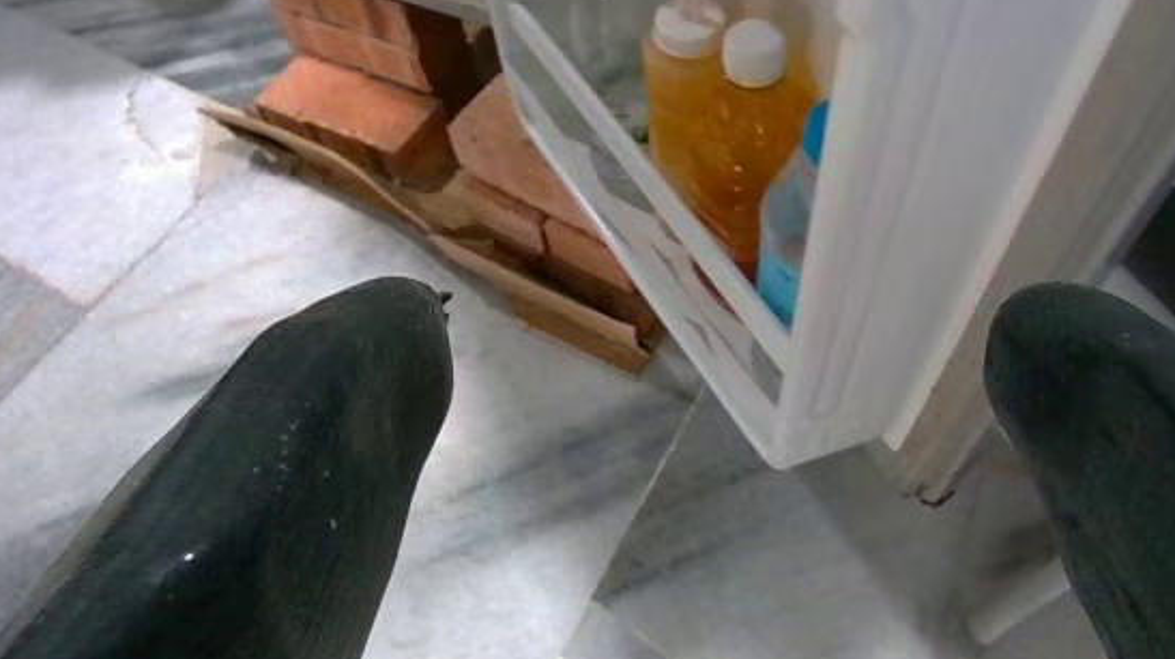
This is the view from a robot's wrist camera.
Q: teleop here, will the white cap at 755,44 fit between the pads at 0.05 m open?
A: yes
